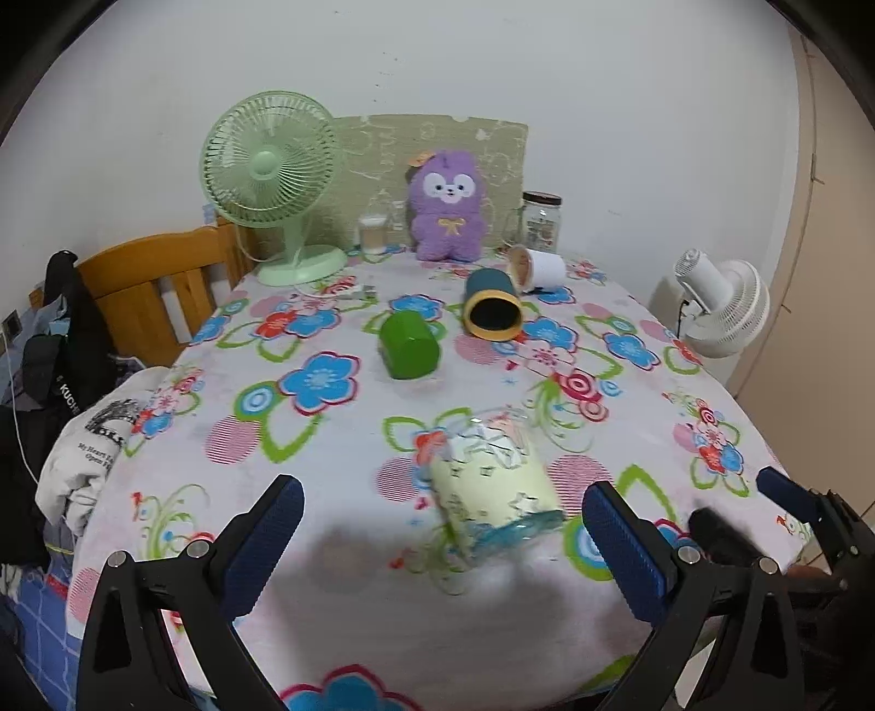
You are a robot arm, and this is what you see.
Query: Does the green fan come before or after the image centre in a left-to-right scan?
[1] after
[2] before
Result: 2
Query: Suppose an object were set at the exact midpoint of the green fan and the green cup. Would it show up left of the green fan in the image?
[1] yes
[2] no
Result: 2
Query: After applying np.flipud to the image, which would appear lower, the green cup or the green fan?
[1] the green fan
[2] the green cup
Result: 1
